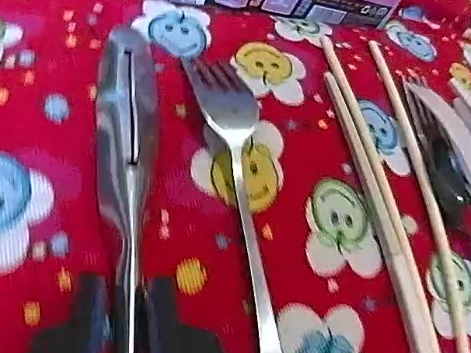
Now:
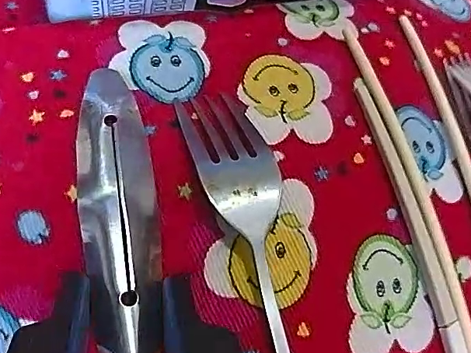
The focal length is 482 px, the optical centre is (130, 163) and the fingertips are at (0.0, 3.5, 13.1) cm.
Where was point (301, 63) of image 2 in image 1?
[284, 53]
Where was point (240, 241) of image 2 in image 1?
[221, 154]
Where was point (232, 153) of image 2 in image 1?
[223, 87]
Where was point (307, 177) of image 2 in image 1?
[279, 124]
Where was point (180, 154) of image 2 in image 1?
[181, 84]
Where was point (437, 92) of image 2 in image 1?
[394, 97]
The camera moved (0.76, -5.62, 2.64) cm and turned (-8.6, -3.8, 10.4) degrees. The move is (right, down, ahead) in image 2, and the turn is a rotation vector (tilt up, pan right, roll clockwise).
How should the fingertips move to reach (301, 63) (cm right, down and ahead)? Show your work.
In image 1: (284, 53)
Lens distortion: significant, but it mostly cancels in the depth
Corrected for the turn = (284, 53) rotated by (8.6, 3.8, -10.4) degrees = (298, -61)
Parallax in y = -61 − 63 = -124 px
Pixels from centre = -61 − 163 = -224 px
Depth = (focal length × move down − pixels from centre × move ahead) / parallax = (482 × (-5.62) − (-224) × 2.64) / (-124) = (-2708.84 − (-591.36)) / (-124) = -2117.48 / (-124) = 17.1 cm
Right of the camera ≈ 6.5 cm
Down from the camera ≈ -3.8 cm
From the fingertips = (right, down, depth) − fingertips = (6.5, -3.8, 17.1) − (0.0, 3.5, 13.1) = (6.5, -7.3, 4.0) cm
Would closing now pinch that exact spot? no
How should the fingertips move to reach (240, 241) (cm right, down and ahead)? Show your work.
In image 1: (221, 154)
Lens distortion: small
Corrected for the turn = (221, 154) rotated by (8.6, 3.8, -10.4) degrees = (246, 61)
Parallax in y = 61 − 241 = -180 px
Pixels from centre = 61 − 163 = -102 px
Depth = (focal length × move down − pixels from centre × move ahead) / parallax = (482 × (-5.62) − (-102) × 2.64) / (-180) = (-2708.84 − (-269.28)) / (-180) = -2439.56 / (-180) = 13.6 cm
Right of the camera = (x − centre x) × depth / focal length = (240 − 130) × 13.6 / 482 = 3.1 cm
Down from the camera = (y − centre y) × depth / focal length = (241 − 163) × 13.6 / 482 = 2.2 cm
From the fingertips = (right, down, depth) − fingertips = (3.1, 2.2, 13.6) − (0.0, 3.5, 13.1) = (3.1, -1.3, 0.5) cm
Would closing now pinch that exact spot? maybe
